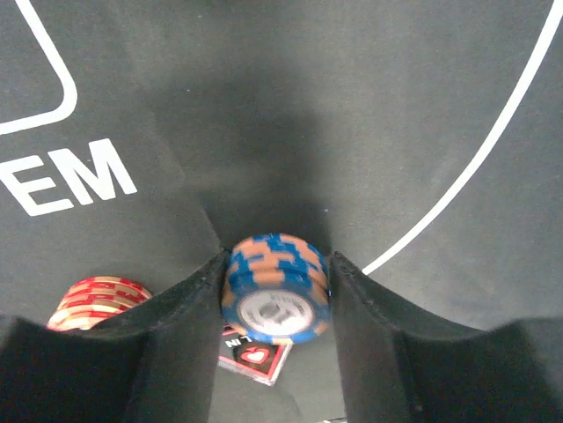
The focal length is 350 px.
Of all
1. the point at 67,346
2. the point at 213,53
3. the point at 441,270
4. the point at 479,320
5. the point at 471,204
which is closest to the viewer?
the point at 67,346

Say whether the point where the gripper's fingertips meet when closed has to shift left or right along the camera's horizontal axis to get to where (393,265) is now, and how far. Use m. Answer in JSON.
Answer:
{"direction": "right", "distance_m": 0.055}

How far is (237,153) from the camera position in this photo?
122 mm

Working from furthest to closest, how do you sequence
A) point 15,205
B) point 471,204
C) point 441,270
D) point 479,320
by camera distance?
point 479,320 > point 441,270 > point 471,204 > point 15,205

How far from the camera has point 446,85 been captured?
0.12 meters

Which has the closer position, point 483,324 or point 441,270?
point 441,270

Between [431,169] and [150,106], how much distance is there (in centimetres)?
10.5

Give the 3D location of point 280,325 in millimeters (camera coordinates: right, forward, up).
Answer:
(-1, 136, -44)

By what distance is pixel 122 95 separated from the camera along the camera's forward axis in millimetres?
106

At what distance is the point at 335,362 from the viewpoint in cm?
21.1

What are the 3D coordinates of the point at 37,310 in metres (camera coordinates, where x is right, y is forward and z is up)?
(-0.112, 0.157, -0.044)

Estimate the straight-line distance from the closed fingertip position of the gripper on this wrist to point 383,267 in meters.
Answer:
0.05

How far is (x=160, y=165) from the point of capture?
12.1 cm

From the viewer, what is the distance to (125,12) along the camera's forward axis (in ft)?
0.31

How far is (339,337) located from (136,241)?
0.09 meters

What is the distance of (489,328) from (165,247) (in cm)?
19.4

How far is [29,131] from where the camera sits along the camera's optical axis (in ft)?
0.36

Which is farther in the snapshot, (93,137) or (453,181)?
(453,181)

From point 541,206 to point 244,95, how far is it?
139 millimetres

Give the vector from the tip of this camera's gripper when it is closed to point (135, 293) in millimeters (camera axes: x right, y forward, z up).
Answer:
(-63, 1, -15)

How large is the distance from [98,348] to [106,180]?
0.303 ft

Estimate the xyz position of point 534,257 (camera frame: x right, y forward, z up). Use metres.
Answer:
(0.128, 0.173, -0.022)

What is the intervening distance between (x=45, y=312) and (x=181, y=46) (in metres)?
0.14

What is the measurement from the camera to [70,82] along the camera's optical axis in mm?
102

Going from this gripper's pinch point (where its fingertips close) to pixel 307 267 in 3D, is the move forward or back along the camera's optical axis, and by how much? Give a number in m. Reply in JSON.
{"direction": "back", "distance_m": 0.018}

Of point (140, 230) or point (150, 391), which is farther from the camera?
point (140, 230)

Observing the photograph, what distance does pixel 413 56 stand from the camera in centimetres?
10.9
